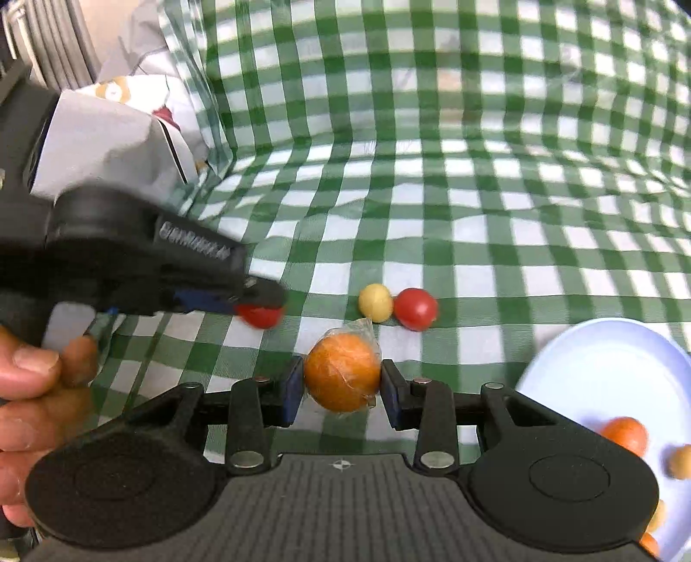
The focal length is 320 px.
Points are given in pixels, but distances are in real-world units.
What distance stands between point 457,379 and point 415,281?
91mm

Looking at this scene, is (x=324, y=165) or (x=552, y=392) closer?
(x=552, y=392)

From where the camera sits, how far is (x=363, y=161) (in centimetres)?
39.2

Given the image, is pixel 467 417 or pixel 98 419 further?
pixel 98 419

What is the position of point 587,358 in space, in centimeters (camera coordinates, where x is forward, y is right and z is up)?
(17.8, 17.5, -4.9)

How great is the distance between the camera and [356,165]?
1.266ft

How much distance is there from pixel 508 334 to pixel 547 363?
46 millimetres

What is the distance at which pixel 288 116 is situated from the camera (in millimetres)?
418

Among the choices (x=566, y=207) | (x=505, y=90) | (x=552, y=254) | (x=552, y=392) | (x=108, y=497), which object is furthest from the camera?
(x=505, y=90)

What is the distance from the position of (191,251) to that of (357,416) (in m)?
0.147

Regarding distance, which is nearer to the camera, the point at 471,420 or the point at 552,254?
the point at 471,420

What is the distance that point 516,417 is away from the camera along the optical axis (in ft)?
0.247

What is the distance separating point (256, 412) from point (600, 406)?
22.2cm

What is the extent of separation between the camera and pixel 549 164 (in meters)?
0.331

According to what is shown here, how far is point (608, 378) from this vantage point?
16.8cm

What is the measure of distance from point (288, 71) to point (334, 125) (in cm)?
10.7

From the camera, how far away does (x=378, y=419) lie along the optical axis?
19.7cm

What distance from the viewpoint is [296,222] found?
32.6 cm

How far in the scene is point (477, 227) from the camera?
0.938ft

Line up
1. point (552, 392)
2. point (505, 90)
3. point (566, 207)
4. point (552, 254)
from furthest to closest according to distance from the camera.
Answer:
point (505, 90) → point (566, 207) → point (552, 254) → point (552, 392)

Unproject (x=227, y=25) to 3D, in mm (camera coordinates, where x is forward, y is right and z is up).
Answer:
(329, -166, 383)

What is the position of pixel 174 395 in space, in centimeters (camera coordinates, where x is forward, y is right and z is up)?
(8.0, -4.8, -3.0)

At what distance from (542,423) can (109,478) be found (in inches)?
3.92
